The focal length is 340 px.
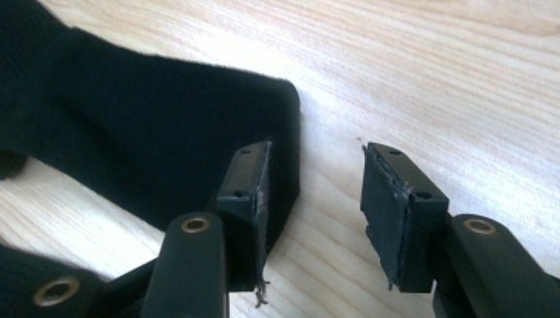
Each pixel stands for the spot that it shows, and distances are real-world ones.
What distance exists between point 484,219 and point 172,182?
0.12 metres

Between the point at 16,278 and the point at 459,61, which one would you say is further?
the point at 459,61

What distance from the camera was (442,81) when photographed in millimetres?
151

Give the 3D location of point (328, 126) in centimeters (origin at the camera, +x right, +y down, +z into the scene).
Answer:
(2.2, -1.5, 15.2)

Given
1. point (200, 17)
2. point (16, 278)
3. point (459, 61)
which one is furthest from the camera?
point (200, 17)

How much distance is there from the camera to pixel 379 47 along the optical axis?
161 mm

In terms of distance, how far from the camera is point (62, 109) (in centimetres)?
17.1

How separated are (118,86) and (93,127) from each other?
0.081 ft

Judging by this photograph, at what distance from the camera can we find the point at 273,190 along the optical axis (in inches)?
5.32

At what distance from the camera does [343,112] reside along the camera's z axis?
6.04 inches

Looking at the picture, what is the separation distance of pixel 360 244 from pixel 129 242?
10.0cm

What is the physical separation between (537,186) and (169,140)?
155mm

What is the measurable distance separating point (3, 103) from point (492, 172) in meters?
0.24

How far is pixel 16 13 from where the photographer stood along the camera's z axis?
19.9cm

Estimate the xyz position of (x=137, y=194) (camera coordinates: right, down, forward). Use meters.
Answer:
(-0.062, 0.015, 0.146)

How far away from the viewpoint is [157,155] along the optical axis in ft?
0.50

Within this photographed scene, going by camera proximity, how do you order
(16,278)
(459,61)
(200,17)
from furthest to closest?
1. (200,17)
2. (459,61)
3. (16,278)

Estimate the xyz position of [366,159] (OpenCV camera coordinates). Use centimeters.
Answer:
(2.7, 0.0, 10.6)

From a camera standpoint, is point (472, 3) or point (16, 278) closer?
point (16, 278)

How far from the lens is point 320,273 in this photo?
133 mm

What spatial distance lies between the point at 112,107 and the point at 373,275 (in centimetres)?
14.4

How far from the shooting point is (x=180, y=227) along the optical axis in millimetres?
69

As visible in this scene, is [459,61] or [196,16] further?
[196,16]
